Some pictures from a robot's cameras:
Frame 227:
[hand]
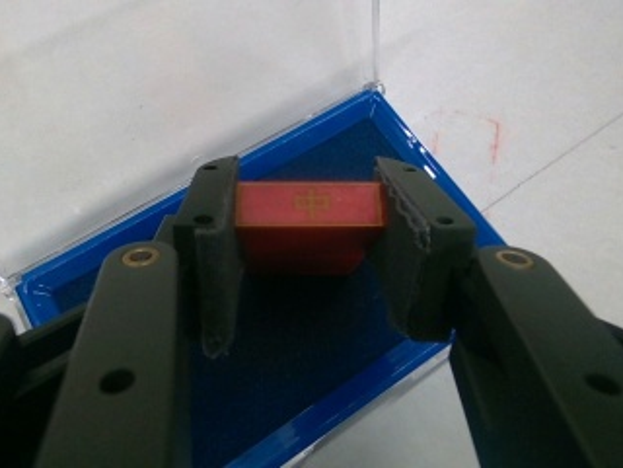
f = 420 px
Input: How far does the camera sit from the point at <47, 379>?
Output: 5.9 centimeters.
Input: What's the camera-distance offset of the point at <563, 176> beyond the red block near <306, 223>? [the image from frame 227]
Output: 7.6 centimeters.
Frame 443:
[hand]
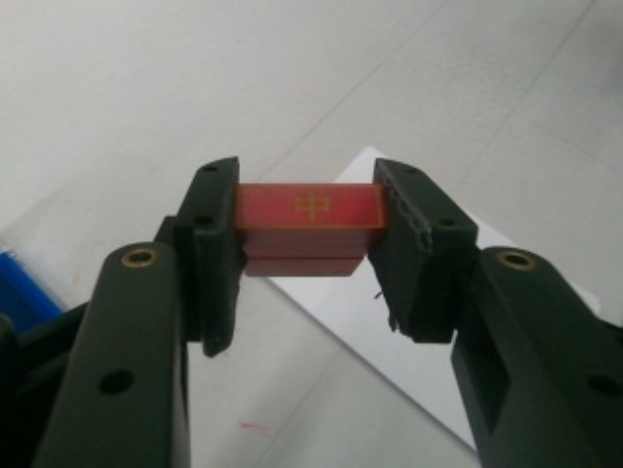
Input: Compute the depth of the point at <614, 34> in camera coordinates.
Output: 36.3 centimeters.
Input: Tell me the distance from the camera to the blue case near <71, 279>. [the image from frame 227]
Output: 12.0 centimeters.
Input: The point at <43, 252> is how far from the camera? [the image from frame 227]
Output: 13.6 centimeters.
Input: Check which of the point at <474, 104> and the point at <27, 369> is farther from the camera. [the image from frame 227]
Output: The point at <474, 104>.
